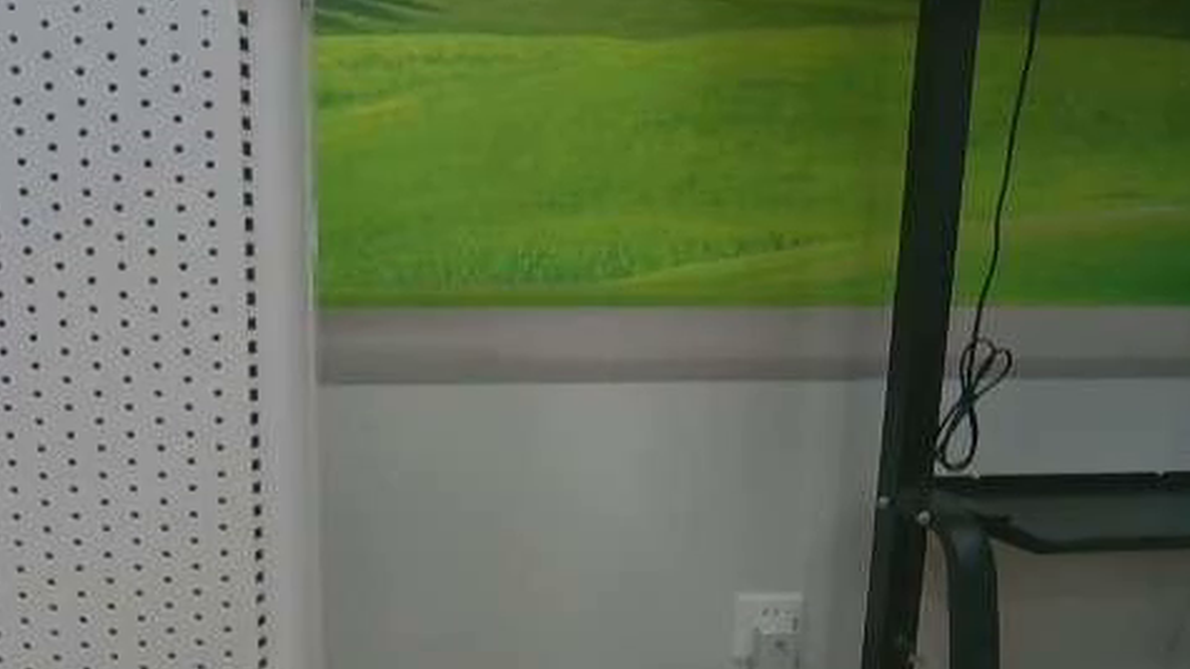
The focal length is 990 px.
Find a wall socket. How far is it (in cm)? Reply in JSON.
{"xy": [767, 632], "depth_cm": 118.0}
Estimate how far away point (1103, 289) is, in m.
1.147
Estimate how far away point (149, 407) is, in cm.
56.5
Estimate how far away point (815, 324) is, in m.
1.129
